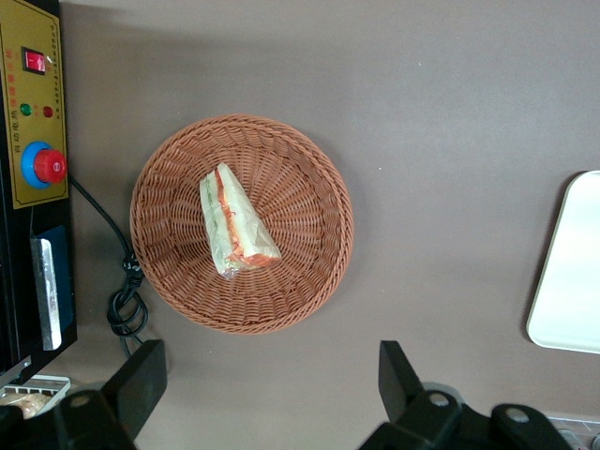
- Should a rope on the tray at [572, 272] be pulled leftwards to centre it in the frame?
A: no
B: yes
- B
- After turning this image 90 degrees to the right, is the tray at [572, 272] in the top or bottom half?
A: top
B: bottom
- B
